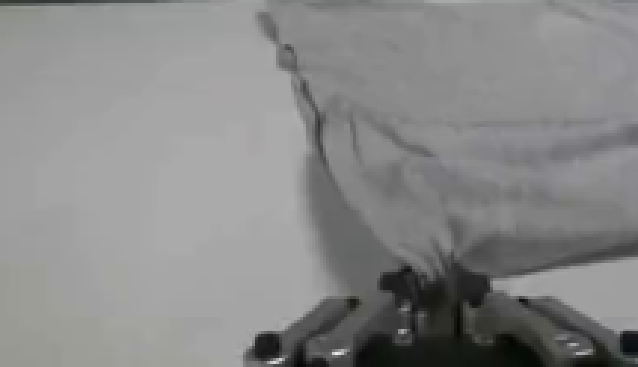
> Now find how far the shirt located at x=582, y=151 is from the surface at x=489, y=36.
7.3 inches
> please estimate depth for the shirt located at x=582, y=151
12.1 inches
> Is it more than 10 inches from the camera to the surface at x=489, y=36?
yes
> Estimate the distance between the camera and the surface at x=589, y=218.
10.3 inches
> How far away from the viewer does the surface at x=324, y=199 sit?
11.1 inches
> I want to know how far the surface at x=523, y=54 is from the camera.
16.8 inches
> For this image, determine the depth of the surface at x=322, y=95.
14.2 inches
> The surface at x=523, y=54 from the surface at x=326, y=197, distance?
9.6 inches
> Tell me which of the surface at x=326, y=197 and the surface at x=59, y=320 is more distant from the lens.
the surface at x=326, y=197
